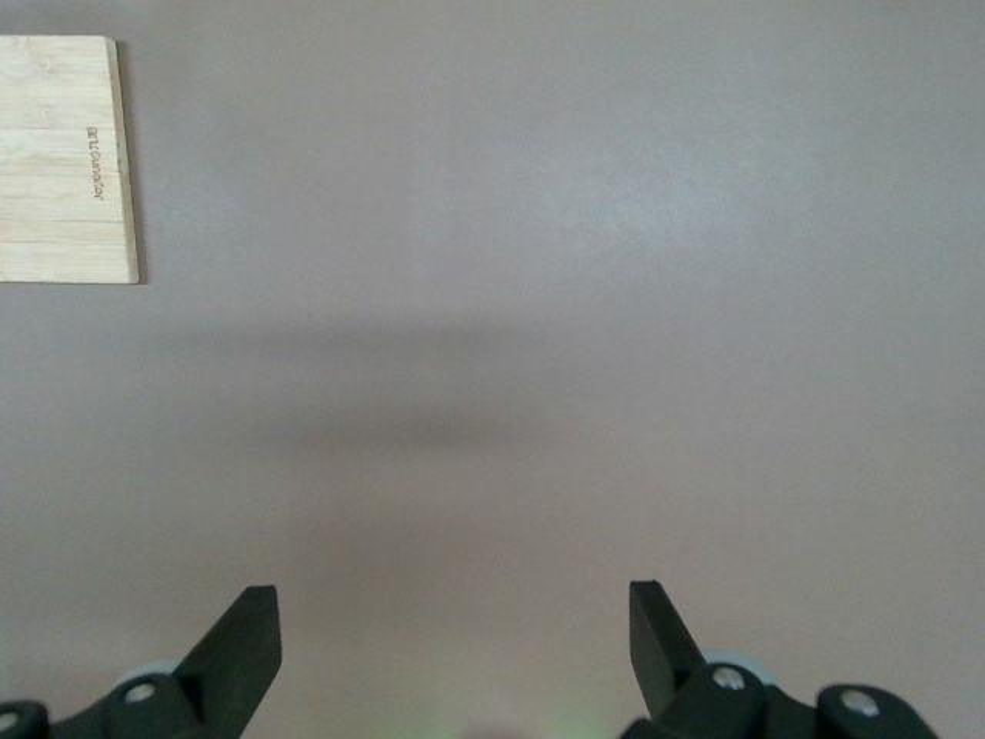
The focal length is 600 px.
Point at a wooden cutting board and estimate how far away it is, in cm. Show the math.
Pixel: (66, 208)
Edge pixels: (69, 37), (69, 282)
Size in the image = 282 - 37 = 245 px
True size ≈ 23.4 cm
Distance = focal length × true size / size in the image = 600 × 23.4 / 245 = 57.3 cm
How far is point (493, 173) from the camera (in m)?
0.578
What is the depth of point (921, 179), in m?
0.552
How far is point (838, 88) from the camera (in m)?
0.540
